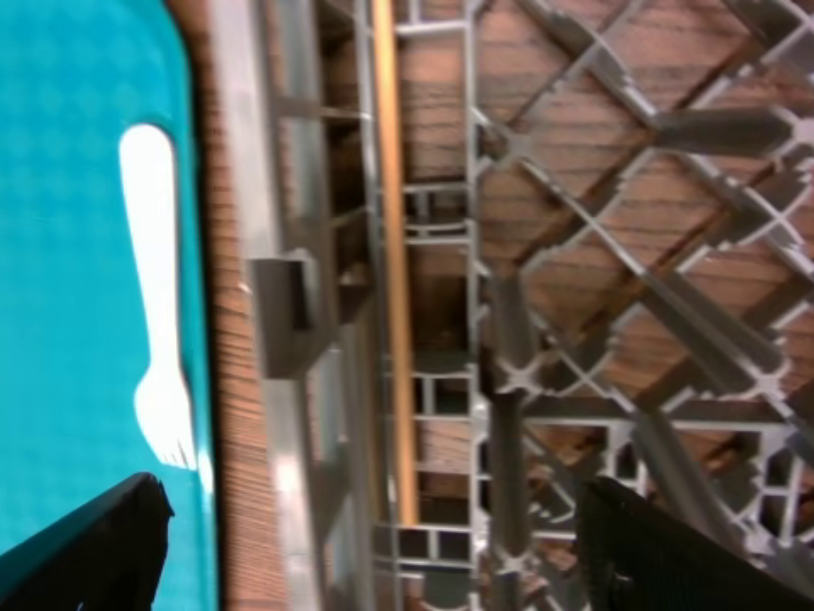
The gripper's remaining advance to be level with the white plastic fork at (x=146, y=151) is 151 mm.
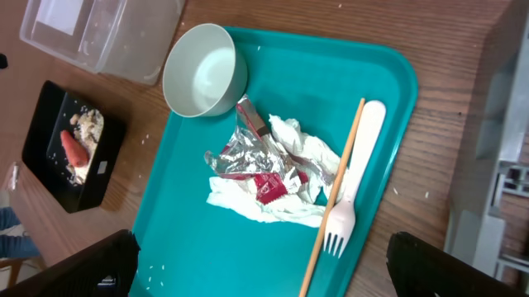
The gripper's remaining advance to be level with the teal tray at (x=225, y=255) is 175 mm.
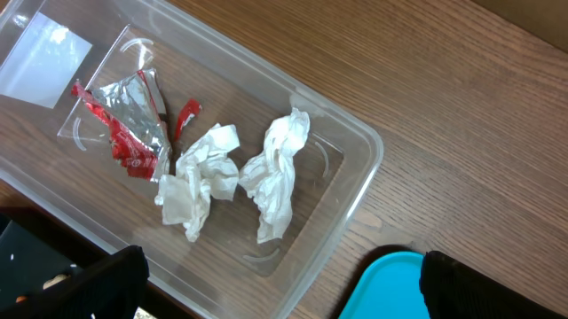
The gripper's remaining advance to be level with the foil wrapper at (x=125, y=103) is 235 mm.
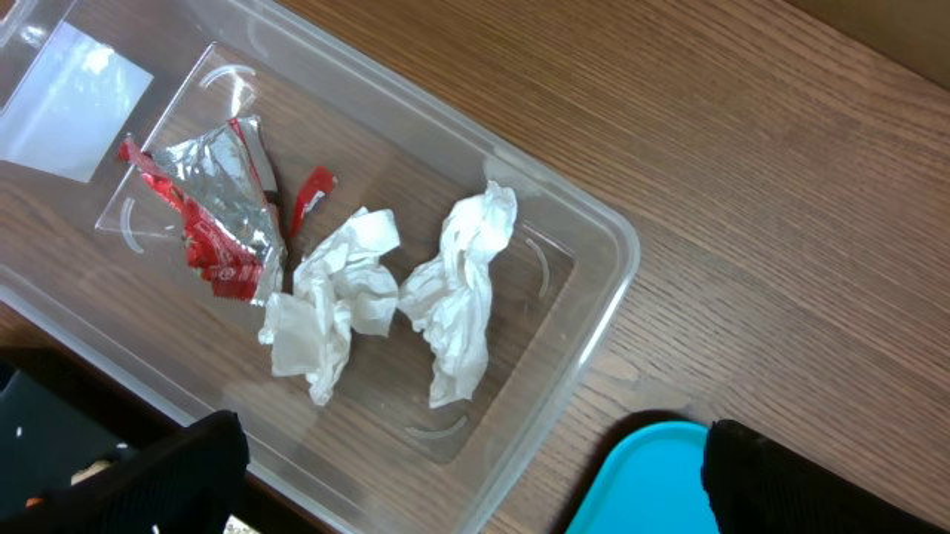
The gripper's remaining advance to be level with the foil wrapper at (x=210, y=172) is 236 mm.
